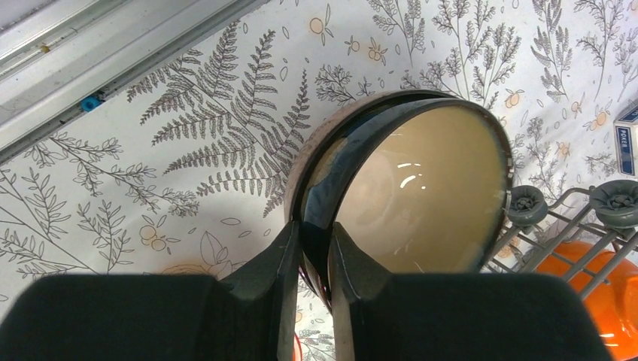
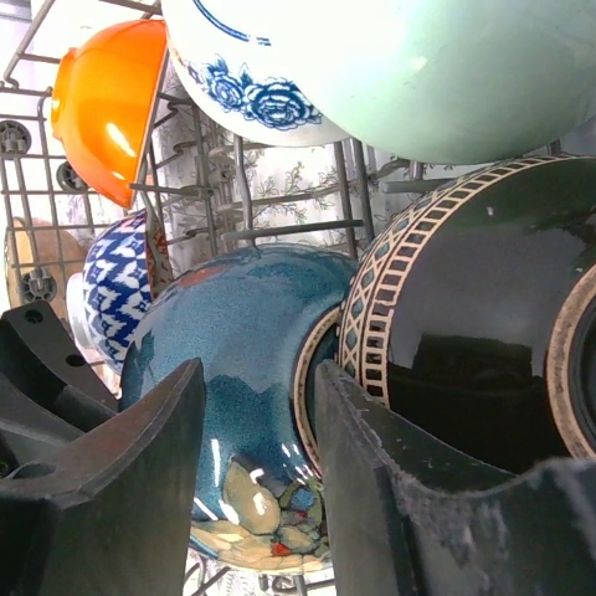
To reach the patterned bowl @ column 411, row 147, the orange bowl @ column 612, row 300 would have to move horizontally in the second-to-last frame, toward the left.
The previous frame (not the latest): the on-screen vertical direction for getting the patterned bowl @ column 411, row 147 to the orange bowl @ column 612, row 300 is down
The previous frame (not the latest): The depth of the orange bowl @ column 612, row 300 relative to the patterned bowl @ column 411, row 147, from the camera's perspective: farther.
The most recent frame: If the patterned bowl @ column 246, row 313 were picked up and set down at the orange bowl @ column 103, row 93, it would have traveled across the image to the left.
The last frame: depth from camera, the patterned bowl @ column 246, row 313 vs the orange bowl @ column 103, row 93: closer
